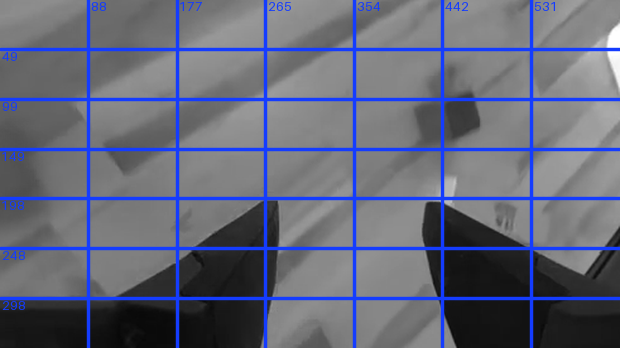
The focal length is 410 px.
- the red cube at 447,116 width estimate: 4 cm
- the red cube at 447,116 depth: 28 cm
